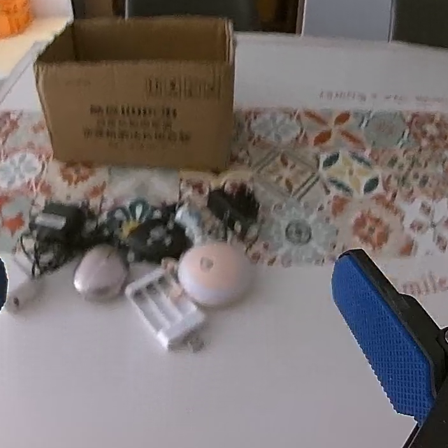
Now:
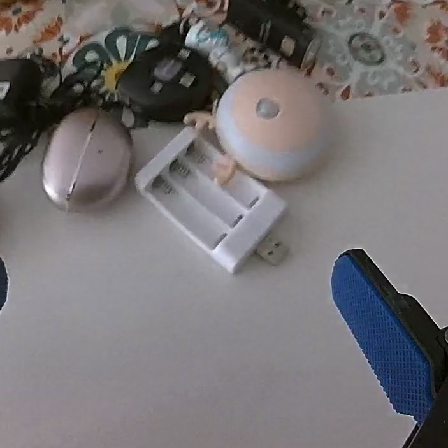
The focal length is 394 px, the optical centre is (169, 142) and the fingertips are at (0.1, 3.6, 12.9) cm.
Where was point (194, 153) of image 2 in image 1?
[162, 282]
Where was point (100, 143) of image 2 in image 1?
[110, 265]
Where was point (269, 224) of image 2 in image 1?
[192, 326]
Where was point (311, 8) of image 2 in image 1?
[267, 202]
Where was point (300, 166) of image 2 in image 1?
[220, 298]
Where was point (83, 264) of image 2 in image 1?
[85, 328]
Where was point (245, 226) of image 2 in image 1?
[177, 324]
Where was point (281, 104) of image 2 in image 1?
[215, 262]
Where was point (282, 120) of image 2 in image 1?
[213, 271]
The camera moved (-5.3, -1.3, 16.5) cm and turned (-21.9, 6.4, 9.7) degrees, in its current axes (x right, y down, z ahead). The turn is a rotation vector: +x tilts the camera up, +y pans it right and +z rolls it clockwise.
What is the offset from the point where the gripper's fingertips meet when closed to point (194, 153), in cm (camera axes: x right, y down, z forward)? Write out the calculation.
In image 1: (162, 282)
Lens distortion: small
Corrected for the turn = (162, 282) rotated by (21.9, -6.4, -9.7) degrees = (129, 130)
Shift in x = 129 - 194 = -65 px
Pixels from centre = 129 - 169 = -40 px
Depth = (focal length * move right - pixels from centre * move ahead) / shift = (394 * (-5.3) - (-40) * 16.5) / (-65) = (-2088.2 - (-660)) / (-65) = -1428.2 / (-65) = 22.0 cm
Right of the camera = (x - centre x) * depth / focal length = (194 - 169) * 22.0 / 394 = 1.4 cm
Down from the camera = (y - centre y) * depth / focal length = (153 - 142) * 22.0 / 394 = 0.6 cm
From the fingertips = (right, down, depth) - fingertips = (1.4, 0.6, 22.0) - (0.1, 3.6, 12.9) = (1.3, -3.0, 9.1) cm
Would closing now pinch that exact spot? no
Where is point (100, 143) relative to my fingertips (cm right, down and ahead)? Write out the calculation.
In image 1: (110, 265)
Lens distortion: too large to triangulate
Depth: about 21.1 cm
Right of the camera = (x - centre x) * depth / focal length = (100 - 169) * 21.1 / 394 = -3.7 cm
Down from the camera = (y - centre y) * depth / focal length = (143 - 142) * 21.1 / 394 = 0.1 cm
From the fingertips = (right, down, depth) - fingertips = (-3.7, 0.1, 21.1) - (0.1, 3.6, 12.9) = (-3.8, -3.5, 8.2) cm
Would closing now pinch that exact spot? no
